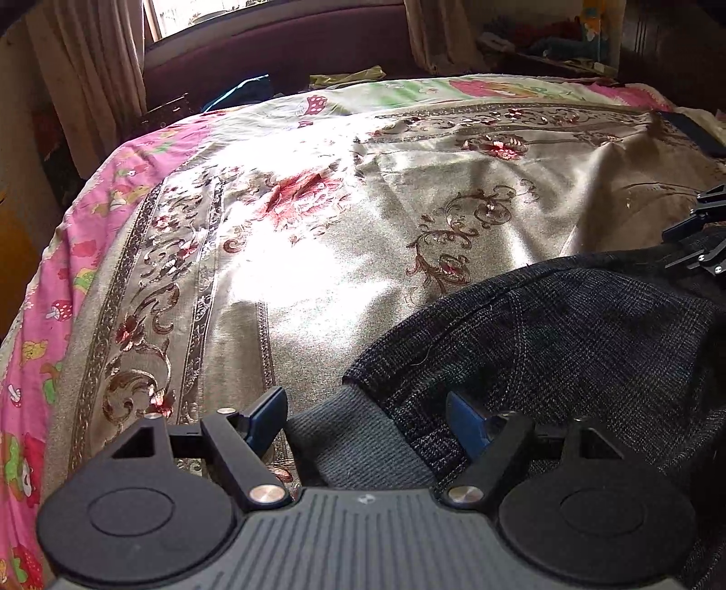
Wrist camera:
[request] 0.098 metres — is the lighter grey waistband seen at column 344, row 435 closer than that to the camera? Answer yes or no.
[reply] No.
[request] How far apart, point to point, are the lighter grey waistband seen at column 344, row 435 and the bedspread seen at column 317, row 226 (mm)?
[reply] Roughly 197 millimetres.
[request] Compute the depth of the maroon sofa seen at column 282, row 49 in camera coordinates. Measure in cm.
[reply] Roughly 128.4 centimetres.
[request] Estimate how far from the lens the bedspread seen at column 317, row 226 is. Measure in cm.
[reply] Roughly 29.1 centimetres.
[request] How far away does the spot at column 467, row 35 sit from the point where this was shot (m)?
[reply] Roughly 1.287 metres.
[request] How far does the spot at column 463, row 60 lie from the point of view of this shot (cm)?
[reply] Roughly 138.3 centimetres.
